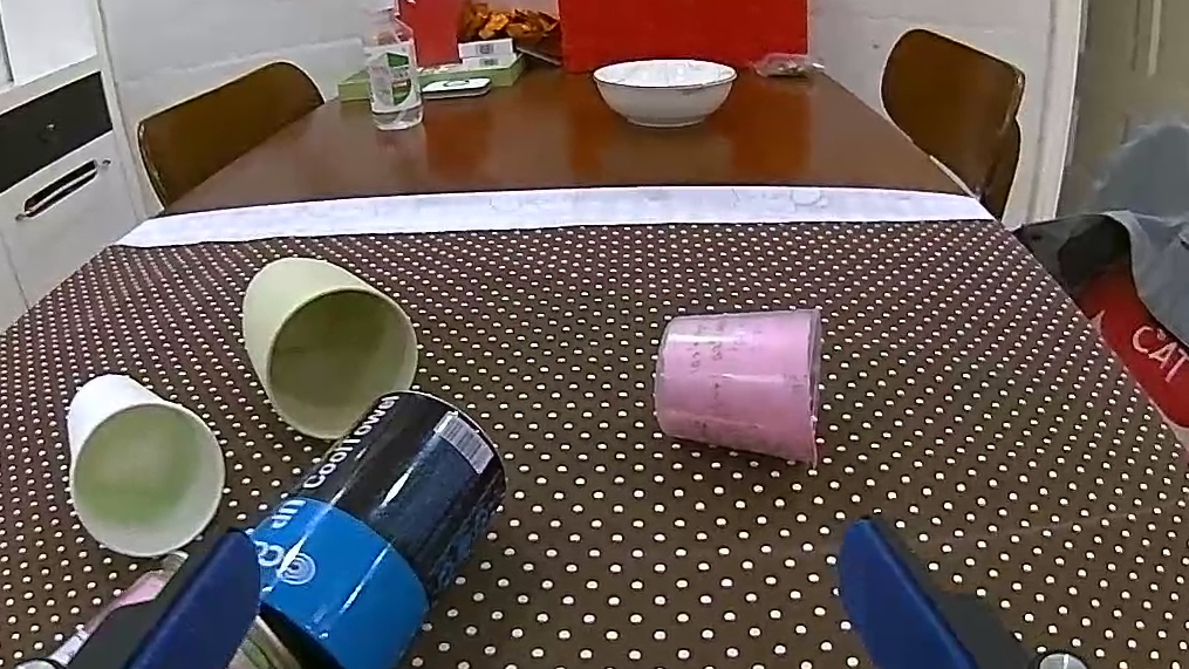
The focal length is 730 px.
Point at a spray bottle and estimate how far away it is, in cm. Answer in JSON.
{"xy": [383, 34], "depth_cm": 85.8}
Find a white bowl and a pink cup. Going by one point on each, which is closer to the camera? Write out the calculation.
White bowl: pixel (657, 93), depth ≈ 76.1 cm
Pink cup: pixel (735, 377), depth ≈ 29.0 cm
Comparison: 29.0 < 76.1
Closer to the camera: pink cup
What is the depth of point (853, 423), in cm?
32.7
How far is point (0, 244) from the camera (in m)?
1.121
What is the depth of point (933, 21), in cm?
118.3
